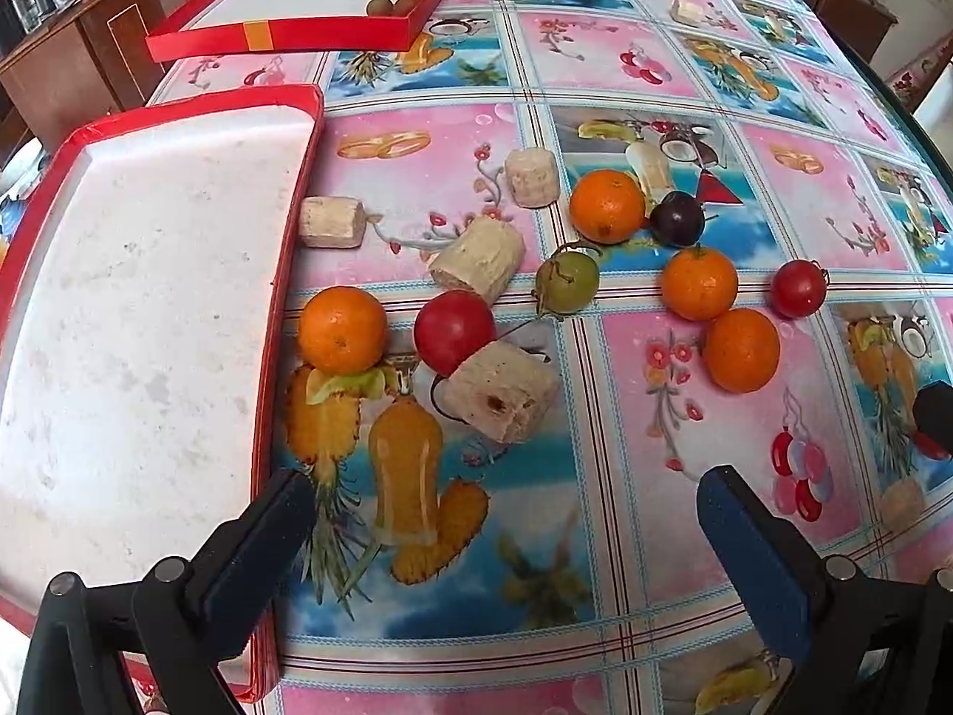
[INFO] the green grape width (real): 1.1 inches
